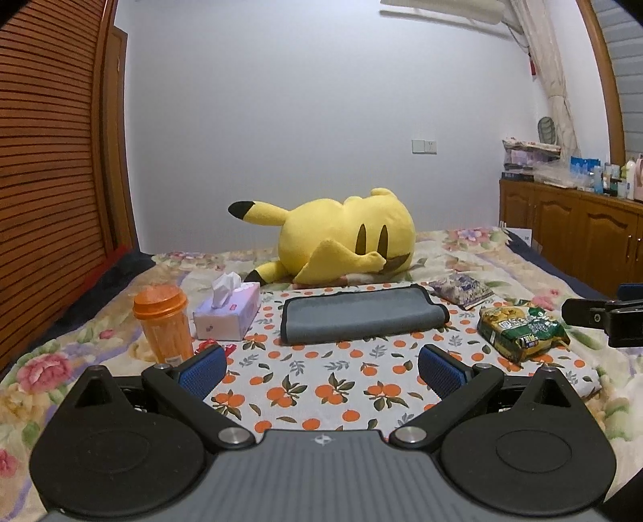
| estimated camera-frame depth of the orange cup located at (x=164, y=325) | 35.2 cm |
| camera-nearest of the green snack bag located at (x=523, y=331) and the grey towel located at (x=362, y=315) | the green snack bag |
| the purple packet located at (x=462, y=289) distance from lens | 59.5 cm |
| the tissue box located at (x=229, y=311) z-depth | 49.5 cm |
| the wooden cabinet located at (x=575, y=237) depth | 111.2 cm |
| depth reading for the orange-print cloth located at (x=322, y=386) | 38.6 cm |
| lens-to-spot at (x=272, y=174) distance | 173.2 cm |
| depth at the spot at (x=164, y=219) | 178.0 cm |
